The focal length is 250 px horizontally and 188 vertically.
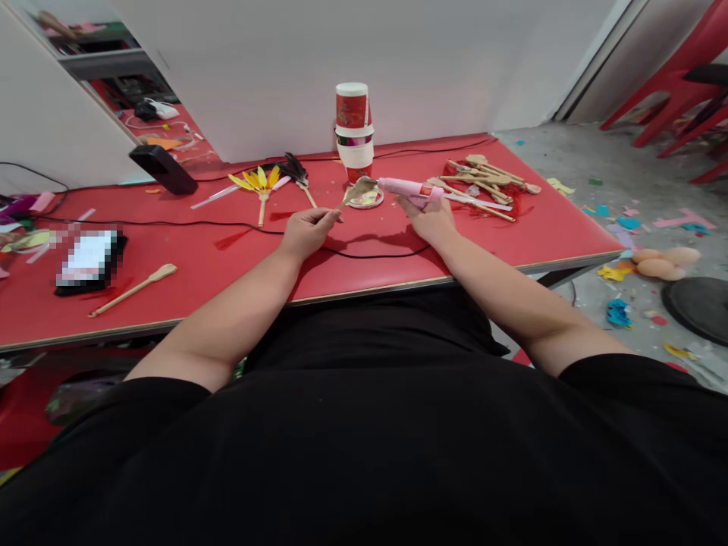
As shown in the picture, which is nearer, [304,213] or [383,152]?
[304,213]

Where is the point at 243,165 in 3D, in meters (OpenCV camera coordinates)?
(-0.337, -0.397, 0.696)

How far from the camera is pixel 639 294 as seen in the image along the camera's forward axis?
1.133 m

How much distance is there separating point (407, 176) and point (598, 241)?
436mm

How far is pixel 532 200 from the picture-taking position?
0.528m

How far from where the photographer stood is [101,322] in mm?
433

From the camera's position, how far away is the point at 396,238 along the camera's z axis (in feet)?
1.596

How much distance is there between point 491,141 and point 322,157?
47.6cm

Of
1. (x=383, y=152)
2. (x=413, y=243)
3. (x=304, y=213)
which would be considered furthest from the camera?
(x=383, y=152)

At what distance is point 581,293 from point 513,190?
3.292 feet

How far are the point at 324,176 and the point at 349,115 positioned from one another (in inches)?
8.35

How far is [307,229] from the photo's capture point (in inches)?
16.23

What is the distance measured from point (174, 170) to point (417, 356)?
718 mm

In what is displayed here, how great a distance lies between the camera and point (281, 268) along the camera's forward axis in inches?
15.43

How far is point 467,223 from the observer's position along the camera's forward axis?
1.650 ft

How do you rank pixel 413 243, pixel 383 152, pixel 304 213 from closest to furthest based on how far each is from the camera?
pixel 304 213 < pixel 413 243 < pixel 383 152

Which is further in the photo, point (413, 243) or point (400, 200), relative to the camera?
point (413, 243)

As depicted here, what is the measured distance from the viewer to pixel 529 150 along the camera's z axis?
1.841m

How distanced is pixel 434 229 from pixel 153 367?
1.434ft

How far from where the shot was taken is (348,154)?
0.508 m

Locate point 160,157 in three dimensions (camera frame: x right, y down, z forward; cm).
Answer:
(-43.2, -32.6, 53.6)

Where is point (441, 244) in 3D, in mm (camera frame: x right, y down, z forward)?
(128, -62, 401)
